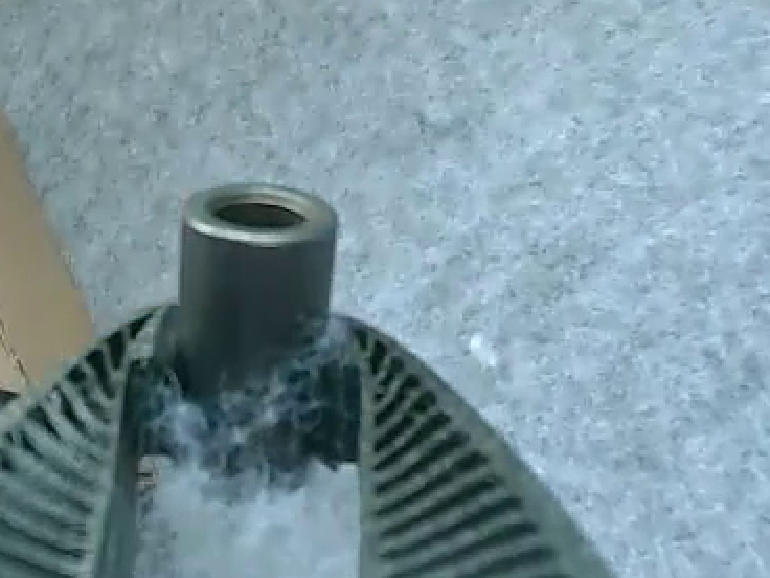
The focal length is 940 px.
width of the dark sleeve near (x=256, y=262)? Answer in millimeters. About 18 mm.
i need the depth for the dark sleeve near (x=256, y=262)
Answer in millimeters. About 107 mm.
